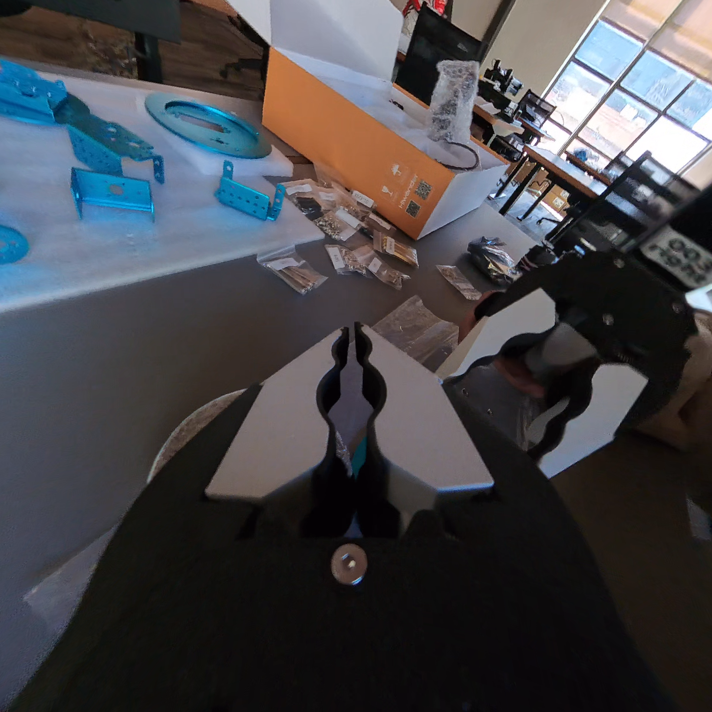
1. Seen from the camera, which is farther off, the spot at pixel [597, 362] or the spot at pixel [526, 131]?
The spot at pixel [526, 131], I'd say.
2. Estimate depth: the spot at pixel [620, 590]. Use inches.
8.0 inches.
3. Which has the larger depth value, the spot at pixel [387, 180] or the spot at pixel [256, 113]?
The spot at pixel [256, 113] lies farther out.
4. How far is the spot at pixel [465, 278] from me, looking through this camera? Use inches.
It's 15.4 inches away.
5. Find the depth of the spot at pixel [370, 168]. Use inches.
The spot at pixel [370, 168] sits about 14.8 inches away.
6. If you measured straight from the spot at pixel [526, 131] to the spot at pixel [465, 278] with a ruler, what would you get? Use inches.
~155.6 inches
